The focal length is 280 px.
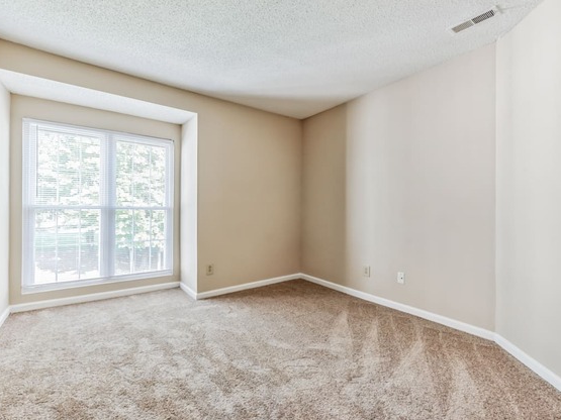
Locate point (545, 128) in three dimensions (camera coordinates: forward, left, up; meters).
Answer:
(1.96, -1.78, 0.55)

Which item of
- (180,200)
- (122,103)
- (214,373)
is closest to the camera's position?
(214,373)

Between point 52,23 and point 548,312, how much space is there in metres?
4.10

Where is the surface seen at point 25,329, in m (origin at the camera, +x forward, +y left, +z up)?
(2.41, 2.26, -1.06)

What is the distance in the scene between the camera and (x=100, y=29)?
7.14 feet

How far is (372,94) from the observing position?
3371 millimetres

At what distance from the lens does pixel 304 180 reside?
4.40 m

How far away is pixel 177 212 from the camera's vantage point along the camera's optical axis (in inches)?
152

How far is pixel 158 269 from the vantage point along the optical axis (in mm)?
3736

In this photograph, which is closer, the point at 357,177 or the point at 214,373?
the point at 214,373

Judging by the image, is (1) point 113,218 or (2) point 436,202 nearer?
(2) point 436,202

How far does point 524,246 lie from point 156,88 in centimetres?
371

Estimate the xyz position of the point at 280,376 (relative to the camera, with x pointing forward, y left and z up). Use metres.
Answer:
(1.85, 0.00, -1.09)

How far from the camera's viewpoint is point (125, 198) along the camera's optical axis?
3.47 meters

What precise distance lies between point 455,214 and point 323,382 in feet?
6.18

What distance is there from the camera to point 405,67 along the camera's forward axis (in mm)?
2805

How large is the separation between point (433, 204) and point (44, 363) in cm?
344

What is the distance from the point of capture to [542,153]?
199 cm

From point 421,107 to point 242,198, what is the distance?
91.6 inches

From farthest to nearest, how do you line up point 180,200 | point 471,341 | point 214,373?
point 180,200
point 471,341
point 214,373

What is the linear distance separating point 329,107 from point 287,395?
343 centimetres

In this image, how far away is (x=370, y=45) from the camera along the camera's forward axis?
95.7 inches

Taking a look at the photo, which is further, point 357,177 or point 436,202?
point 357,177
